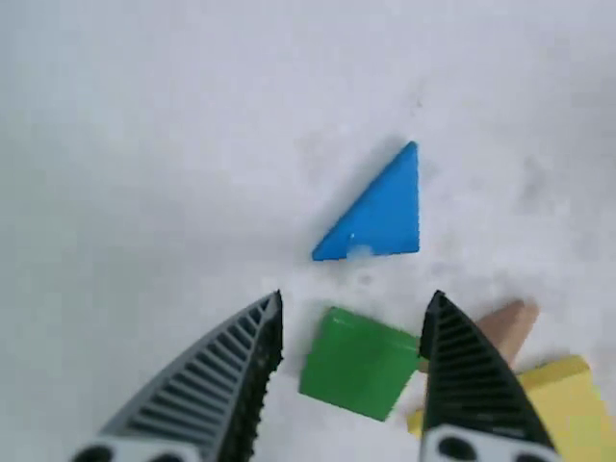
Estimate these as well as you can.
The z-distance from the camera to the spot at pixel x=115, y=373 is 0.163 m.
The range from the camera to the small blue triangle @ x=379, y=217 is 0.129 m.
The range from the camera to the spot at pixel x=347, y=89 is 0.122 m.
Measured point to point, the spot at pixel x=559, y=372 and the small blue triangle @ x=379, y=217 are 0.089 m apart.
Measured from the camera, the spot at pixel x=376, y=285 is 0.146 m away.
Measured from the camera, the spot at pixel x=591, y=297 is 0.147 m away.
